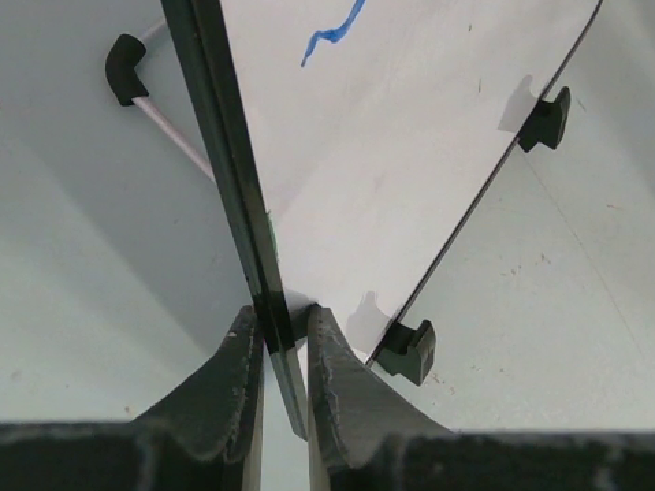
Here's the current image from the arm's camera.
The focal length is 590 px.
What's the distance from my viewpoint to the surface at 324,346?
11.1 cm.

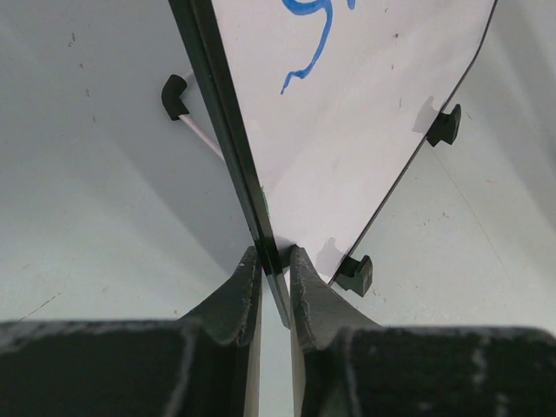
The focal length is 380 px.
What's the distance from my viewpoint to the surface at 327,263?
20.8 cm.

